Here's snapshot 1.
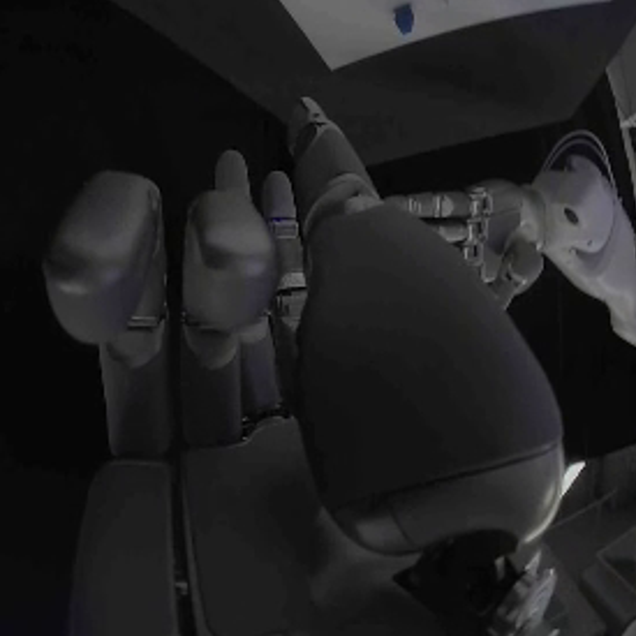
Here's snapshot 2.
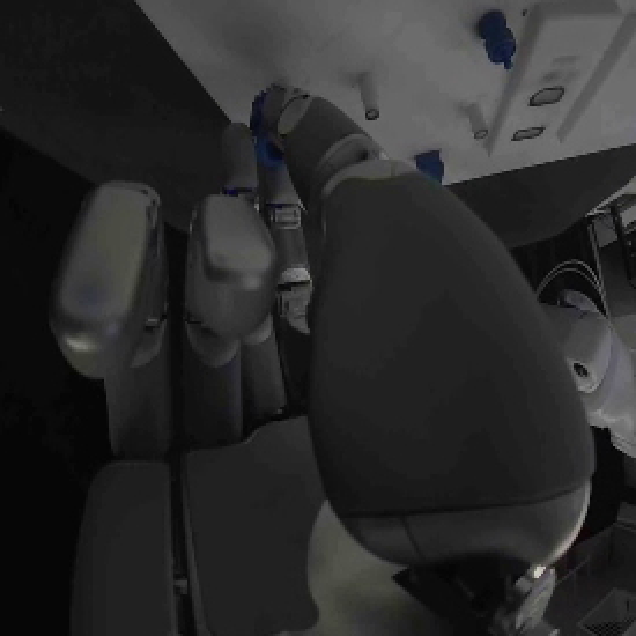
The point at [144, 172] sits 18.5 centimeters from the camera.
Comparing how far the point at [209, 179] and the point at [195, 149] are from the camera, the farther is the point at [209, 179].
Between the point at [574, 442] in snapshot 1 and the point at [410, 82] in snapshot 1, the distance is 155.0 centimeters.
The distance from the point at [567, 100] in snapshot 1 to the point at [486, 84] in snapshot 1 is 23.8 centimeters.
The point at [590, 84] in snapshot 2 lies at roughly 12.2 centimeters from the camera.
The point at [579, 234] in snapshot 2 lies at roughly 115.9 centimeters from the camera.
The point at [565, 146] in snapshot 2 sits 19.6 centimeters from the camera.
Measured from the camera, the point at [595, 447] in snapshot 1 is 107.4 centimeters away.
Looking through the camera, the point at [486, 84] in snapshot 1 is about 39.5 centimeters away.
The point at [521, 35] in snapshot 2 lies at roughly 10.0 centimeters from the camera.
